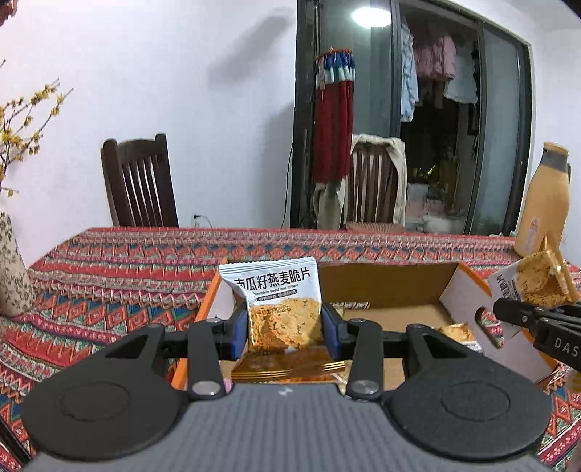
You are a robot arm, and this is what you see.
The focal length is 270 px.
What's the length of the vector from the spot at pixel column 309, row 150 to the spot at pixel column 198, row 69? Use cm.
85.7 cm
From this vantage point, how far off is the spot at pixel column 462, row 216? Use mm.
2595 mm
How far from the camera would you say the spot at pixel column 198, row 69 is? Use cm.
130.4 cm
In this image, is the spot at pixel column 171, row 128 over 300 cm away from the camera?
No
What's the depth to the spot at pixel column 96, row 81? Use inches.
20.4 in
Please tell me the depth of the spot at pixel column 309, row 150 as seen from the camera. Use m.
1.609 m
